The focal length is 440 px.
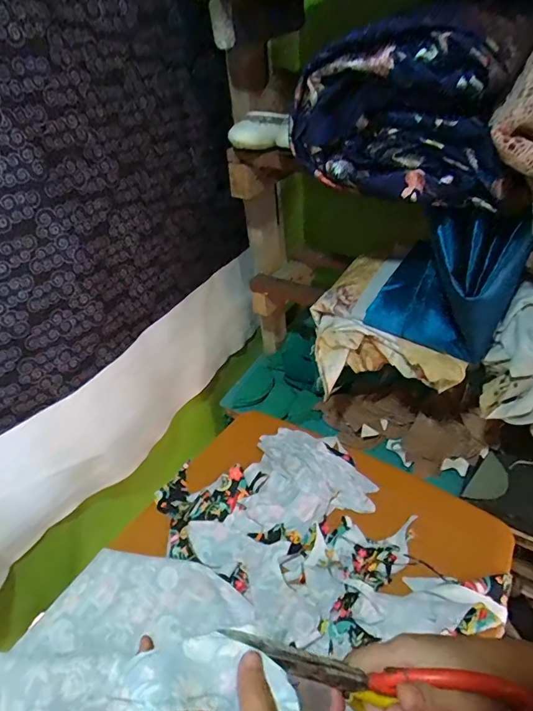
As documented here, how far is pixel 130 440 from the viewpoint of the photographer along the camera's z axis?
834 mm

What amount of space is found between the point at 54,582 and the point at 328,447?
0.550 metres

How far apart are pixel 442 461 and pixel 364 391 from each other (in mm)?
204

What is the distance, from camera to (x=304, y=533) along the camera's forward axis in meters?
0.628

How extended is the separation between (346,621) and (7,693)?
39.5 cm

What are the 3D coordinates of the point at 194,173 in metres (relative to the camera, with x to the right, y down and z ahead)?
(-0.126, -0.320, 0.774)

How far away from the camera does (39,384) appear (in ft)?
2.064

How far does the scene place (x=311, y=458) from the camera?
0.698 metres

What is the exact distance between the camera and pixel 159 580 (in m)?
0.564

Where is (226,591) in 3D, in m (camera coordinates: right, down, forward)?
(-0.049, 0.287, 0.535)

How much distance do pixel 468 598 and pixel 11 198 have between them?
2.366 ft

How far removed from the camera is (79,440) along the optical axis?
757 millimetres

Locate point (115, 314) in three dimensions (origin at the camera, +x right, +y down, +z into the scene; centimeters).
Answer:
(-24.1, -6.6, 70.3)

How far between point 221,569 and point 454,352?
1.442ft

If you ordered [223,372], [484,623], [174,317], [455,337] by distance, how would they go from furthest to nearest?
[223,372]
[174,317]
[455,337]
[484,623]

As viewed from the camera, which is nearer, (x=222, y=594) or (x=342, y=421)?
(x=222, y=594)

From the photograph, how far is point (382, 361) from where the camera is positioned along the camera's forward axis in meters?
0.712

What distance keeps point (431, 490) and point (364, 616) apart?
22.8 centimetres

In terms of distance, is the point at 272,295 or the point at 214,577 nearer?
the point at 214,577

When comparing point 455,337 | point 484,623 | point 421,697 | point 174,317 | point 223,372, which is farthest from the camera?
point 223,372

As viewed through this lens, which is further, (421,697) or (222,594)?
(222,594)

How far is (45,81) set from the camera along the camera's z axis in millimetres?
518

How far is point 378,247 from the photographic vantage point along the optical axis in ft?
3.495
